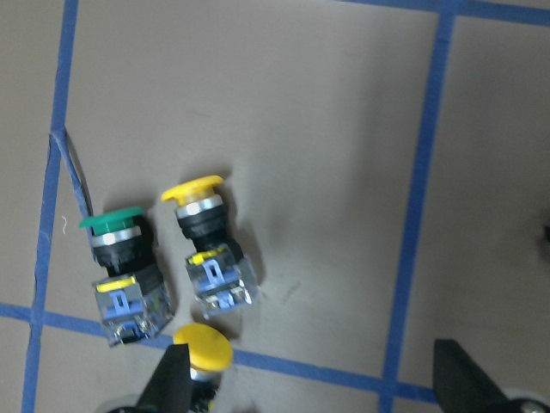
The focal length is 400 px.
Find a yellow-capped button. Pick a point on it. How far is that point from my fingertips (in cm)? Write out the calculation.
Where the fingertips would meet: pixel (308, 351), depth ≈ 16.0 cm
Yellow-capped button: pixel (210, 352), depth ≈ 24.0 cm
Ahead = object depth − fingertip depth = 24.0 − 16.0 = 8.0 cm
Right of the fingertips ≈ -5.2 cm
Down from the fingertips ≈ 2.9 cm
Distance = √(ahead² + right² + down²) = √(8.0² + (-5.2)² + 2.9²) = 10.0 cm
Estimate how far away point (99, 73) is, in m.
0.263
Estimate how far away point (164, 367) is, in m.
0.127
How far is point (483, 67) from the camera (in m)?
0.241
